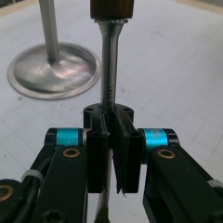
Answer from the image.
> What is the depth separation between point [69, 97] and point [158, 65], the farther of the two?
0.073 m
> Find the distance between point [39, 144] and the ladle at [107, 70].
0.166 m
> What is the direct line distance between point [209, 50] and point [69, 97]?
0.283 m
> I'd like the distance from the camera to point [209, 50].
0.396 m
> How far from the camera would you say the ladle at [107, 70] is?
0.091 m
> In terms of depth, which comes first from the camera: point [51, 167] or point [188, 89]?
point [51, 167]
